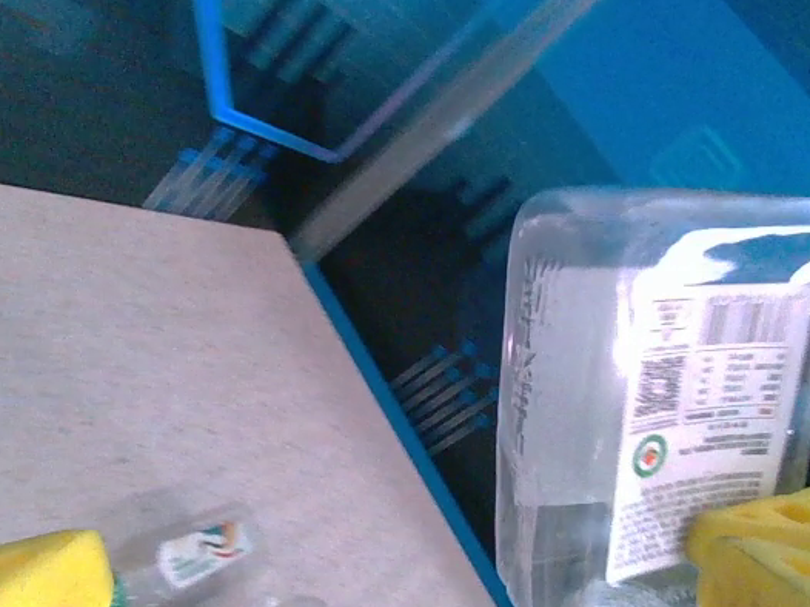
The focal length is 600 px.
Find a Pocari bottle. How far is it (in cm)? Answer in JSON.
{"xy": [669, 315], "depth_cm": 15.8}
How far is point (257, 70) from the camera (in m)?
0.59
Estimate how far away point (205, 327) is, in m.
0.64
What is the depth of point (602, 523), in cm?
16.7
